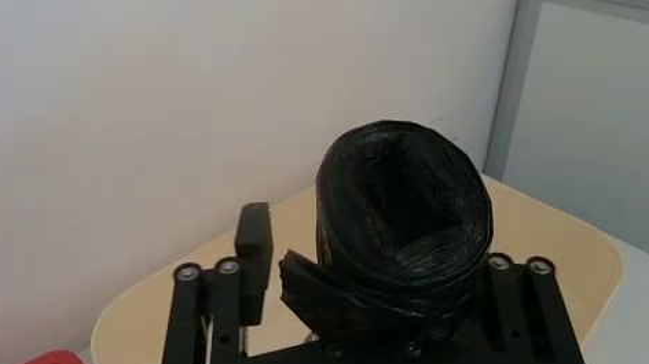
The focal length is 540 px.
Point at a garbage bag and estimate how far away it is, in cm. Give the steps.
Pixel: (406, 216)
Opposite edges: (354, 340), (437, 133)
Size in the image = √((437 − 354)² + (340 − 133)²) = 223 px
Physical size ≈ 5.6 cm
Depth = focal length × physical size / size in the image = 540 × 5.6 / 223 = 13.6 cm
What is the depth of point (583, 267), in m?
0.542
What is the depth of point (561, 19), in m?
0.765
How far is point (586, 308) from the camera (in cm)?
52.5
